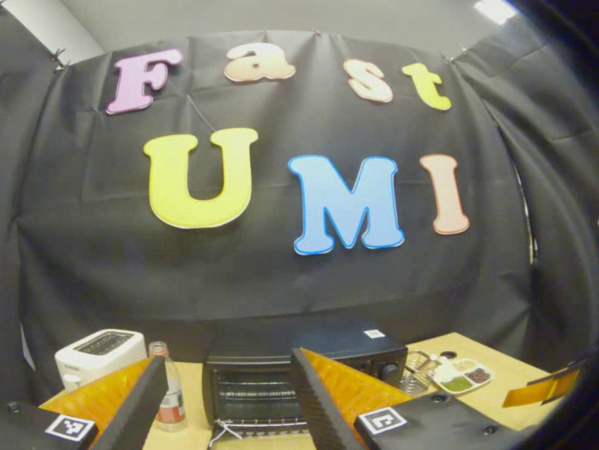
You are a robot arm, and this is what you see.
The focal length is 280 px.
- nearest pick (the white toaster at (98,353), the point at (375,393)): The point at (375,393).
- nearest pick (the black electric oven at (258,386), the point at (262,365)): The point at (262,365).
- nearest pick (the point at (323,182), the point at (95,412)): The point at (95,412).
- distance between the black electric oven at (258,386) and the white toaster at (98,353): 0.332 m.
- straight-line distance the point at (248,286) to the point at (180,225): 0.273 m.
